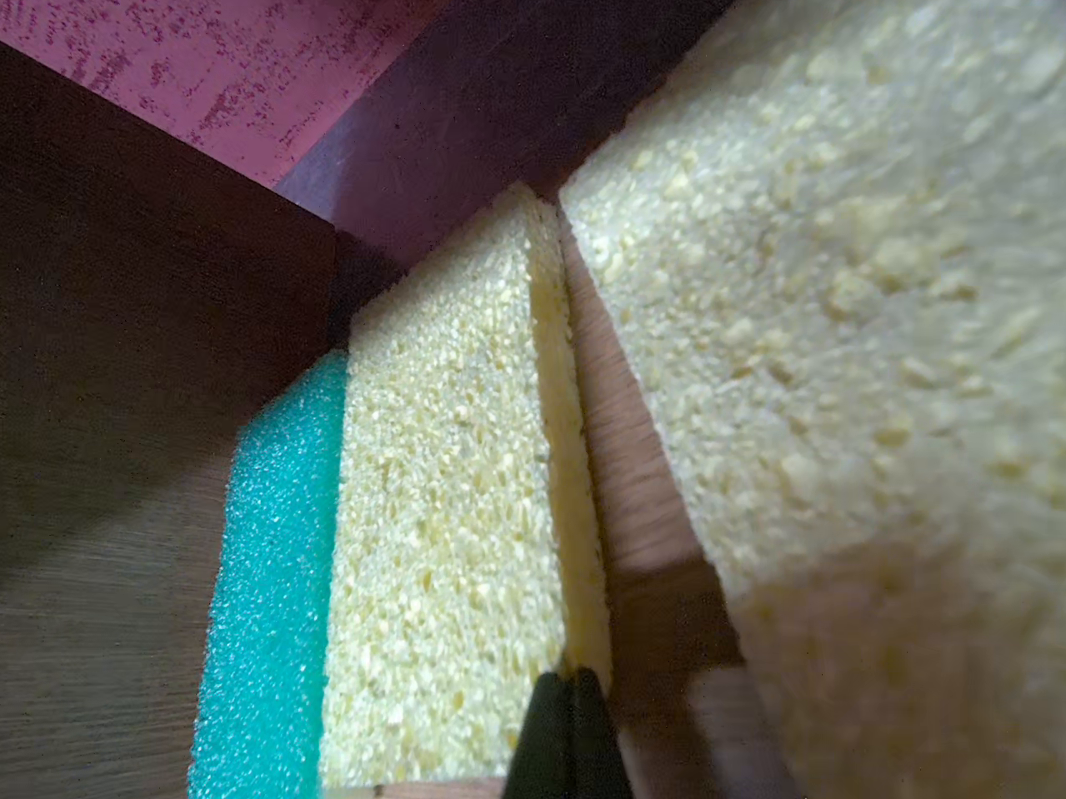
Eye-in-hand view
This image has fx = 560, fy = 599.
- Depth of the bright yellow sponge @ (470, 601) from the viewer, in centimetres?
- 11.1 cm.
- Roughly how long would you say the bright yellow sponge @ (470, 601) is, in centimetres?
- 11.9 cm.
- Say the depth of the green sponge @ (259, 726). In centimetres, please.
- 14.6 cm.
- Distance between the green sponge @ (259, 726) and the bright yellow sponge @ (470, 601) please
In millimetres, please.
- 81 mm.
